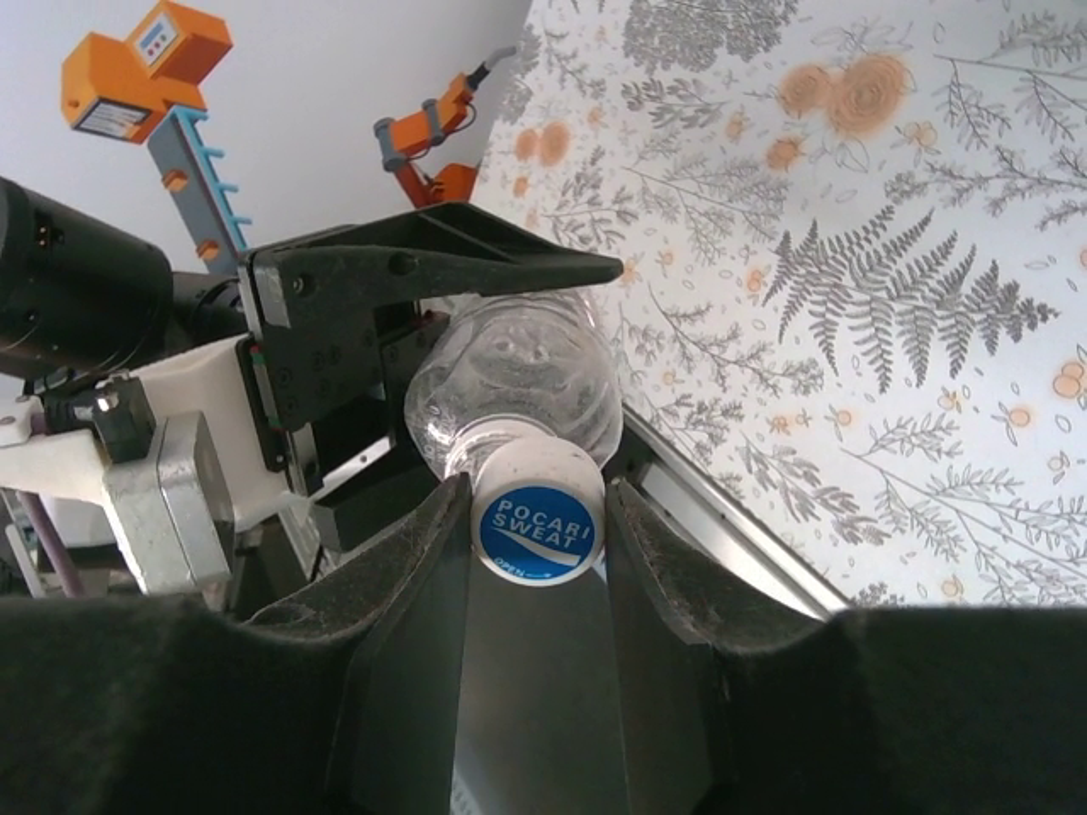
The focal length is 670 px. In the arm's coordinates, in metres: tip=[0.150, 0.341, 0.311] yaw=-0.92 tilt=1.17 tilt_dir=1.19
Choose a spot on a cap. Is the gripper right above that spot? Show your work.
Cap: at (537, 471)
Going straight down, the gripper lands at: (994, 457)
Gap right in the image ≈ 0.002 m
Gap up in the image ≈ 0.004 m
Image right, in the arm's axes = (cos(yaw), sin(yaw)) = (cos(-0.92), sin(-0.92)) = (0.606, -0.796)
Image up, in the arm's axes = (-sin(yaw), cos(yaw)) = (0.796, 0.606)
Move = gap right × image right + gap up × image up = 0.002 × (0.606, -0.796) + 0.004 × (0.796, 0.606) = (0.004, 0.001) m
Goal = tip + move = (0.150, 0.341) + (0.004, 0.001) = (0.154, 0.342) m
Length of the move = √(0.004² + 0.001²) = 0.004 m
Lined up (within 0.02 m)? 0.004 < 0.02, so yes
